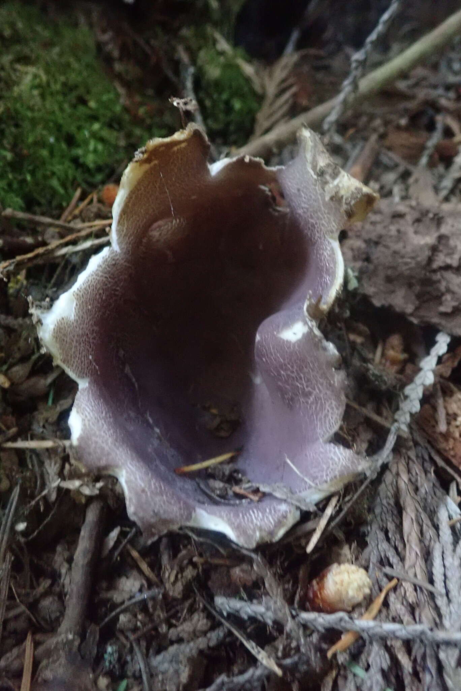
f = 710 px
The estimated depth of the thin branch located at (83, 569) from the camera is 11.7 centimetres.
